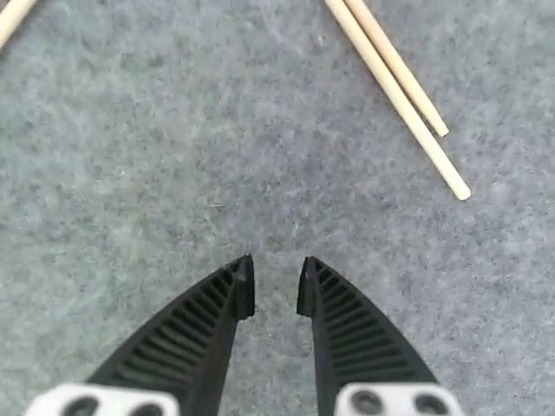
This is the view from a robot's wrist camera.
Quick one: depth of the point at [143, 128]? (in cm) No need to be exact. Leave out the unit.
15
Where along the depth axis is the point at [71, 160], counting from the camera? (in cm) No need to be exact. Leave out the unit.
14
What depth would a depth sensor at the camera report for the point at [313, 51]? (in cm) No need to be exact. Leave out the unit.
16
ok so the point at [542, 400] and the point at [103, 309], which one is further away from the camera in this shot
point at [542, 400]
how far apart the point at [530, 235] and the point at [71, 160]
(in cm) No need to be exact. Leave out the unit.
19
